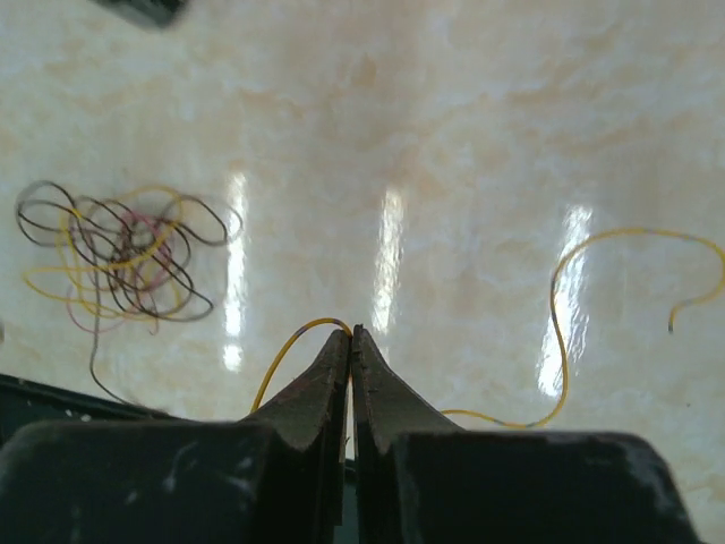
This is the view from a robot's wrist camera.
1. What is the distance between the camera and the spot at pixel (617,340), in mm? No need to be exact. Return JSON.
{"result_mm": 281}
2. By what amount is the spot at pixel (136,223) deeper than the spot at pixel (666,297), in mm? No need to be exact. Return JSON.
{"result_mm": 78}
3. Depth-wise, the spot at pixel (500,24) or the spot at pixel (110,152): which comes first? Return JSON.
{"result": "spot at pixel (500,24)"}
